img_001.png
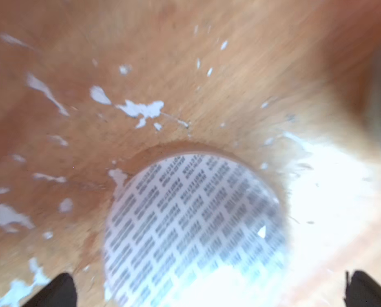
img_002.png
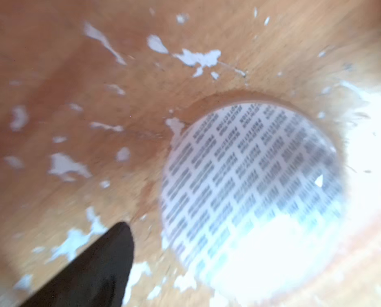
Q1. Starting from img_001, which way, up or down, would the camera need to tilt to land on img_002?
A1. down

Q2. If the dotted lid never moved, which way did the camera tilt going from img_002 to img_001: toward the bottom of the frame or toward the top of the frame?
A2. toward the top of the frame

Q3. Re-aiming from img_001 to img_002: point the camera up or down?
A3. down

